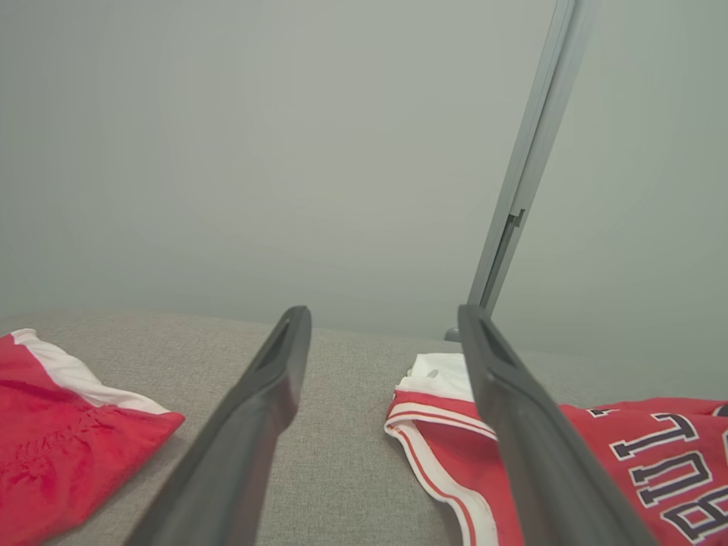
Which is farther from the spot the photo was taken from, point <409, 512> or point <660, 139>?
point <660, 139>

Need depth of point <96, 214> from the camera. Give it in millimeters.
655mm

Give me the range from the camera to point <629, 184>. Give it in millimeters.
664mm

